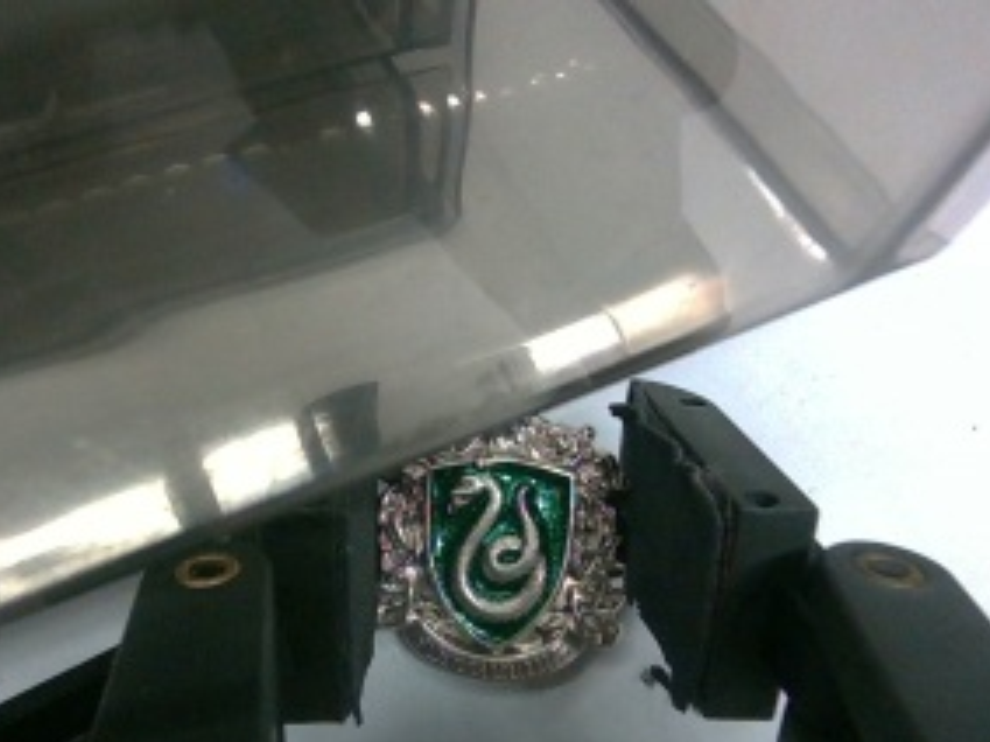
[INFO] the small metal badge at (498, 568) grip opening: 2.6 cm
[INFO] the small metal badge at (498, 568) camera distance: 8.3 cm
